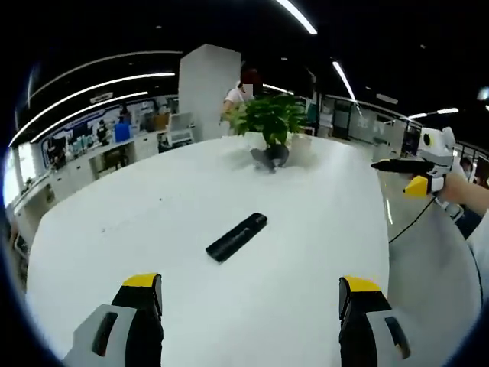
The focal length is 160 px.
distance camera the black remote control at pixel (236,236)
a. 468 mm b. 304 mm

b.

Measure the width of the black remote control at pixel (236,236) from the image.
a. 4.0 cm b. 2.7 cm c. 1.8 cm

a.

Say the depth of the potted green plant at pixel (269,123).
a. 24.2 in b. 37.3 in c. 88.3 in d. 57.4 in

a.

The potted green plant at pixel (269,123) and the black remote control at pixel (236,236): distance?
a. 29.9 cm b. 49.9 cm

b.

